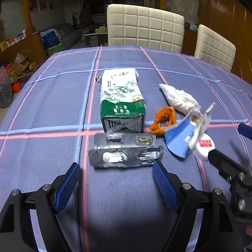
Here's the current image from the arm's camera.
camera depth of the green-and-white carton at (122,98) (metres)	0.136
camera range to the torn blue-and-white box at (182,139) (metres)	0.143
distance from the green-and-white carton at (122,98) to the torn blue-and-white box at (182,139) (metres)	0.092
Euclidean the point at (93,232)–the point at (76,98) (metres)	0.194
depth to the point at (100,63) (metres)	0.271
